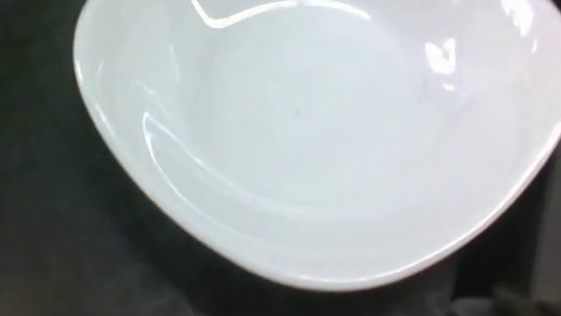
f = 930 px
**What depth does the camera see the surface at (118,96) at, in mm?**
~268 mm.

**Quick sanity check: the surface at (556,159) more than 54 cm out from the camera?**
Nope.

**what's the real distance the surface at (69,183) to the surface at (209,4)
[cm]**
~7.3 cm.

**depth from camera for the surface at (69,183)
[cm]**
~28.1 cm.

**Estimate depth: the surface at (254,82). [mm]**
~296 mm.

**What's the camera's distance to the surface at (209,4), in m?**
~0.297 m.

